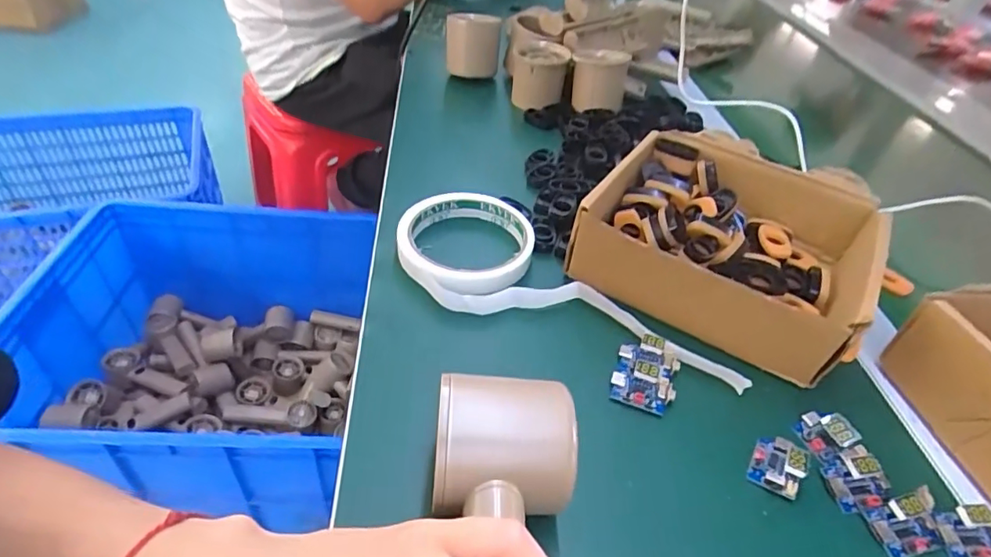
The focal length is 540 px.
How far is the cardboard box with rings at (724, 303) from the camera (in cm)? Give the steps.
Edge pixels: (595, 186), (875, 318)
Real span: about 20.7 cm
Apparent span = sqrt((875 - 595)^2 + (318 - 186)^2) = 310 px
Distance from the camera = focal length * real span / apparent span = 540 * 20.7 / 310 = 36.1 cm
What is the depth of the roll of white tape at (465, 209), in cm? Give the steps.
Edge pixels: (396, 243), (535, 243)
Real span: about 9.4 cm
Apparent span = 535 - 396 = 139 px
Distance from the camera = focal length * real span / apparent span = 540 * 9.4 / 139 = 36.5 cm
